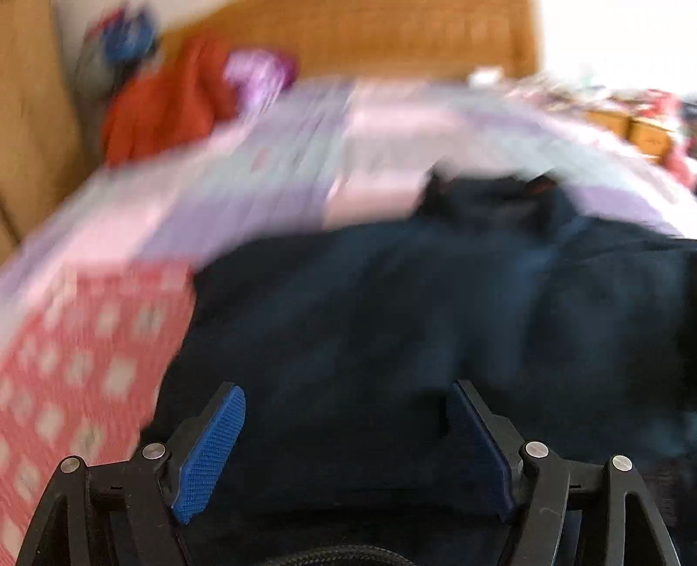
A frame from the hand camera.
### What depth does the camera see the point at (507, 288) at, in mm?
approx. 149 millimeters

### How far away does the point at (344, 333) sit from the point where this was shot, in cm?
approx. 14.7 centimeters

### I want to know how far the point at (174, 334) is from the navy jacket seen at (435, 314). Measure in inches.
approx. 9.0 inches

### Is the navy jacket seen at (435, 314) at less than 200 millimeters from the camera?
yes

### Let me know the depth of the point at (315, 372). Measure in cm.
approx. 13.5 centimeters

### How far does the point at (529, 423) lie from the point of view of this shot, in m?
approx. 0.100 meters

